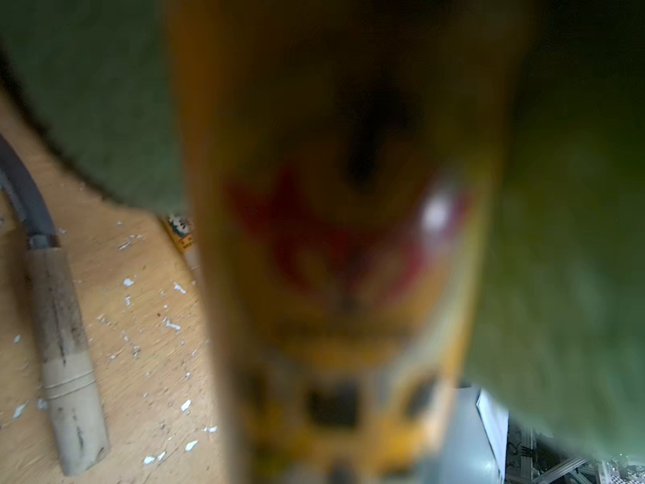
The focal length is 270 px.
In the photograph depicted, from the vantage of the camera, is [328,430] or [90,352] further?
[90,352]

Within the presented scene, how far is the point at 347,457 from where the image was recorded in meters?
0.061

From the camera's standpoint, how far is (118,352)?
0.197 m

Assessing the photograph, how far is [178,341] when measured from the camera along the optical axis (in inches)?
8.94

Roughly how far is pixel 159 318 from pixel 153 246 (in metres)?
0.057

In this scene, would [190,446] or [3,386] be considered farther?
[190,446]

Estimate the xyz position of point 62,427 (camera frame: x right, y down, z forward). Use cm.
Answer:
(-15.4, 10.3, 15.6)

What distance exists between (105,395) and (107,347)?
30 mm

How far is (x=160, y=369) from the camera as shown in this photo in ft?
0.700

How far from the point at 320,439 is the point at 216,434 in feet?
0.773

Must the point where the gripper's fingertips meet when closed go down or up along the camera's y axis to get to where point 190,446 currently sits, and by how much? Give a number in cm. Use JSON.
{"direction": "down", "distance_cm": 10.5}

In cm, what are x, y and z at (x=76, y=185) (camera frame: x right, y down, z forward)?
(-18.3, -3.9, 19.9)

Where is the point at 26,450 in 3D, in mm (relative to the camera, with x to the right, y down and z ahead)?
(-177, 116, 158)

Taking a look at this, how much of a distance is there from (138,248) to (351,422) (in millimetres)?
230

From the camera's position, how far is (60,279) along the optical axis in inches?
6.68

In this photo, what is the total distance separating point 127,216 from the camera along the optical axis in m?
0.218

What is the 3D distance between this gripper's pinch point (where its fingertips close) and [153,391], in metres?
0.182

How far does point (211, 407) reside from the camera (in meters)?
0.235

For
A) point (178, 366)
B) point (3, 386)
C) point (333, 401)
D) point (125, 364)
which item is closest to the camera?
point (333, 401)

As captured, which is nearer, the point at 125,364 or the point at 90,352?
the point at 90,352

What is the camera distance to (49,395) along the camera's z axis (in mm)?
157

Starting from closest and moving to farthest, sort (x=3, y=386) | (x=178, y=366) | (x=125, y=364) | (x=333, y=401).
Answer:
(x=333, y=401), (x=3, y=386), (x=125, y=364), (x=178, y=366)

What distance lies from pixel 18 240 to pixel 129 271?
0.208 feet

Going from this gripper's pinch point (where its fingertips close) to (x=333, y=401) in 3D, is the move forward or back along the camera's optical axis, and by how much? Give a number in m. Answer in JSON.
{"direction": "back", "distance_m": 0.043}

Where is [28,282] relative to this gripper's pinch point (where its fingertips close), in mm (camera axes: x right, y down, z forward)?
(-188, -27, 77)

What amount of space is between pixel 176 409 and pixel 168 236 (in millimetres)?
134

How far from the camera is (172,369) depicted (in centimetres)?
21.9
